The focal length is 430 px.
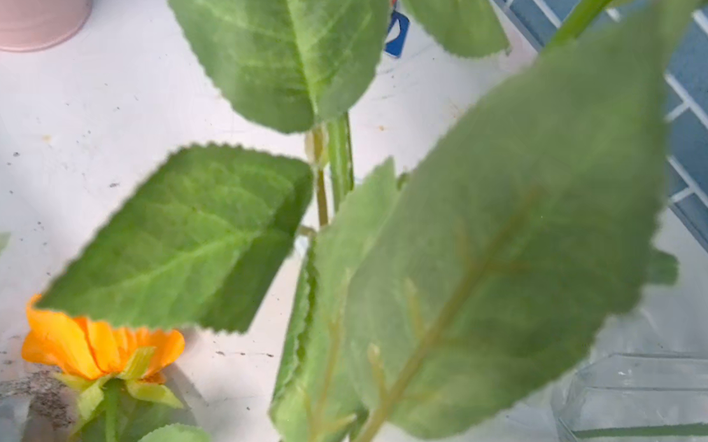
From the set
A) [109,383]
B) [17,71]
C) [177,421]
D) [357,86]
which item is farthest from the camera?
[17,71]

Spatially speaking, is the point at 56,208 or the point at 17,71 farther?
the point at 17,71

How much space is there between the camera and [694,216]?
410 mm

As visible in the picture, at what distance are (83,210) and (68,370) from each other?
110 mm

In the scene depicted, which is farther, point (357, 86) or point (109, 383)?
point (109, 383)

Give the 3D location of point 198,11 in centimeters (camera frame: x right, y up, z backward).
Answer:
(-2.9, 3.6, -8.6)

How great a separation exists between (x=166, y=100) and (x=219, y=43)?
0.272 m

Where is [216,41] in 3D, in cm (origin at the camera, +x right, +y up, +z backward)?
(-2.6, 3.1, -8.7)

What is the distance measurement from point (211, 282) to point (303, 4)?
5.0 centimetres

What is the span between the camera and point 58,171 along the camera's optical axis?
0.948ft

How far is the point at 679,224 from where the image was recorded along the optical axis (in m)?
0.416

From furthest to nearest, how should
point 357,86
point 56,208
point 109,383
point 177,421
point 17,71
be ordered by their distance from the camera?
point 17,71 → point 56,208 → point 177,421 → point 109,383 → point 357,86

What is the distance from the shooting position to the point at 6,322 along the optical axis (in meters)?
0.244

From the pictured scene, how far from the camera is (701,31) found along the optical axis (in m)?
0.366

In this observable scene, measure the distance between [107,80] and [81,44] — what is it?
0.110ft

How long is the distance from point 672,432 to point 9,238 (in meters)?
0.419

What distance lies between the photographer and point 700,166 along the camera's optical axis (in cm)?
39.5

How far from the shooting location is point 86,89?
1.045 feet

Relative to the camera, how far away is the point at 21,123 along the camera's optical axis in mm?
297

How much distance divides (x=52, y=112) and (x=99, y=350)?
180mm

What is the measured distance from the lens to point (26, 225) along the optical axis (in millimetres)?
270

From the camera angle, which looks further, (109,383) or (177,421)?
(177,421)

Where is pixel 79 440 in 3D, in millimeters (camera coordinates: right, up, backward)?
(-141, -105, -206)
